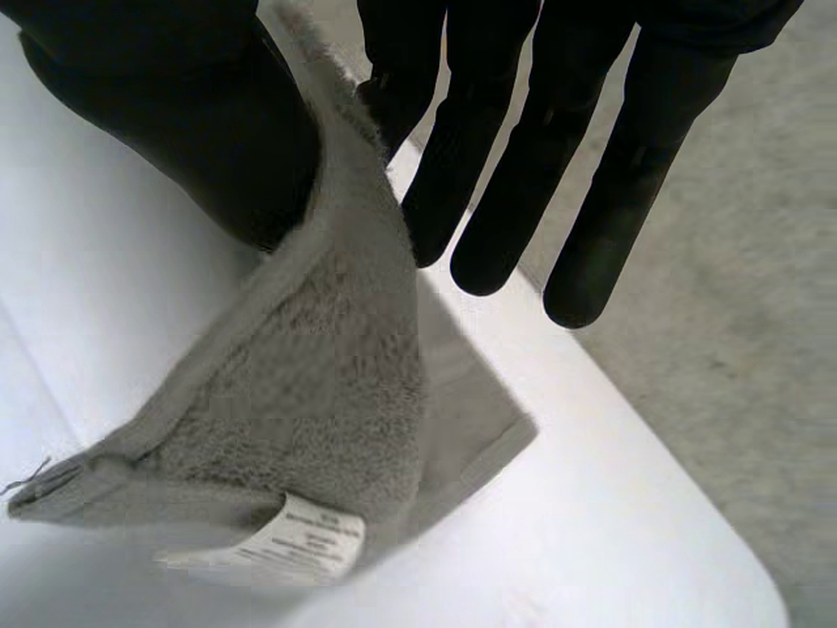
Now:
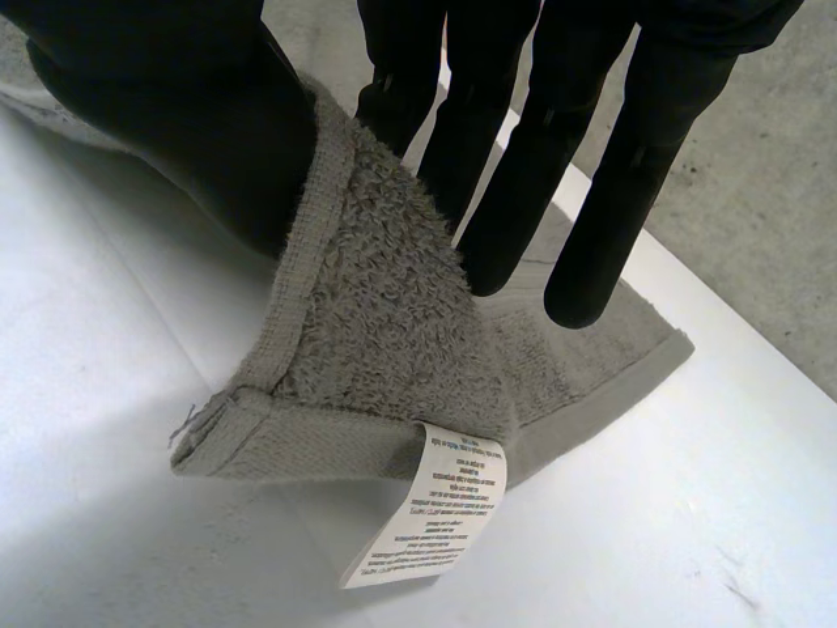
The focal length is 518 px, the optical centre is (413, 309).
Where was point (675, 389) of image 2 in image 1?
[526, 454]
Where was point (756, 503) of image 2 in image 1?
[574, 556]
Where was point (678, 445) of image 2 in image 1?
[515, 507]
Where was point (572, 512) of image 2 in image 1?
[406, 571]
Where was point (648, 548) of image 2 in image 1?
[467, 601]
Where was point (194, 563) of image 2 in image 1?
out of view
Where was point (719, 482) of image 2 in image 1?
[545, 539]
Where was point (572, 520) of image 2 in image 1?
[405, 578]
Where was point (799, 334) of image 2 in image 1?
[652, 398]
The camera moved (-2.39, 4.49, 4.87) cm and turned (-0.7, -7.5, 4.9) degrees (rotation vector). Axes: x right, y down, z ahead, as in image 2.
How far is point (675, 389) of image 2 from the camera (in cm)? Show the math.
Match in image 1: (526, 454)
Lens distortion: small
With the camera's turn undone = (526, 454) rotated by (0.7, 7.5, -4.9) degrees = (611, 439)
Parallax in x = 611 - 675 = -64 px
Pixels from centre = 611 - 413 = 198 px
Depth = (focal length × move right - pixels from centre × move ahead) / parallax = (518 × (-2.39) - 198 × 4.87) / (-64) = (-1238.02 - 964.26) / (-64) = -2202.28 / (-64) = 34.4 cm
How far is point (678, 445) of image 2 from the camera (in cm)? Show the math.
Match in image 1: (515, 507)
Lens distortion: small
With the camera's turn undone = (515, 507) rotated by (0.7, 7.5, -4.9) degrees = (604, 494)
Parallax in x = 604 - 678 = -74 px
Pixels from centre = 604 - 413 = 191 px
Depth = (focal length × move right - pixels from centre × move ahead) / parallax = (518 × (-2.39) - 191 × 4.87) / (-74) = (-1238.02 - 930.17) / (-74) = -2168.19 / (-74) = 29.3 cm
